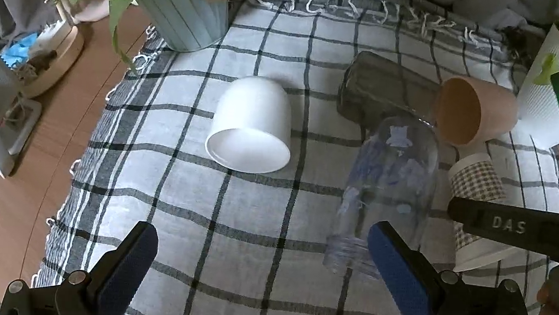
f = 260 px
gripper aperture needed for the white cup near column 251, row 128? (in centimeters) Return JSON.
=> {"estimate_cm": 6.2}
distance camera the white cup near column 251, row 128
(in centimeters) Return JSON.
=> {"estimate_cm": 17.9}
